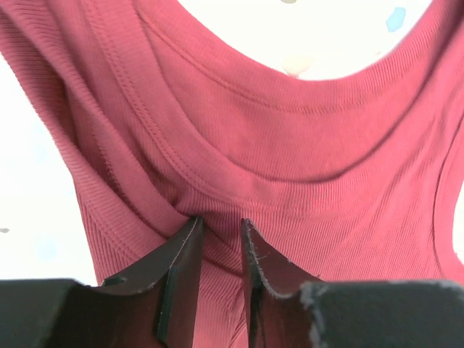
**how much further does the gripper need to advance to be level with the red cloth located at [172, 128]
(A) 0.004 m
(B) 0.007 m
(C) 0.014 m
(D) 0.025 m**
D

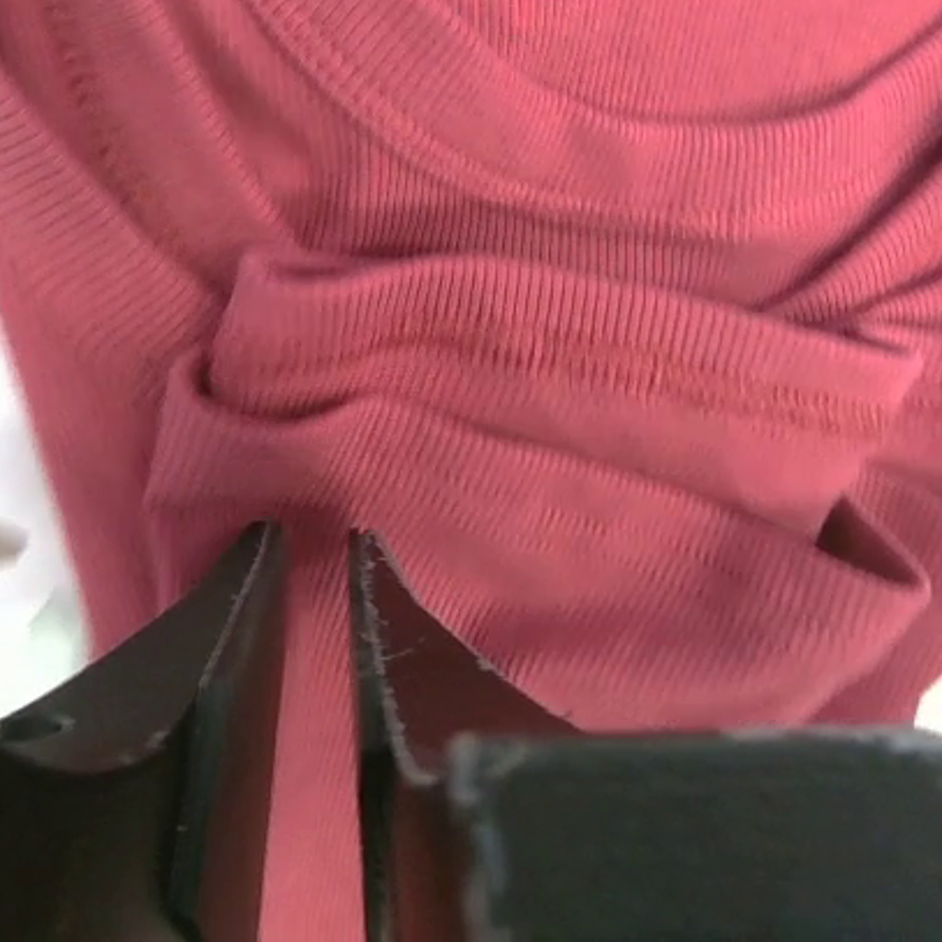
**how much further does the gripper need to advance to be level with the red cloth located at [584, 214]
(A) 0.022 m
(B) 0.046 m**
B

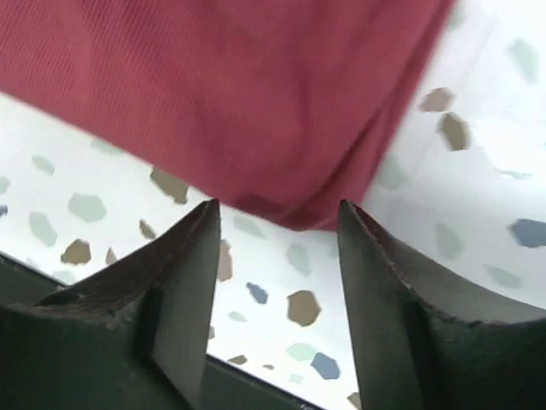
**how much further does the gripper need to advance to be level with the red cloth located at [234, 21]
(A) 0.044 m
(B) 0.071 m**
A

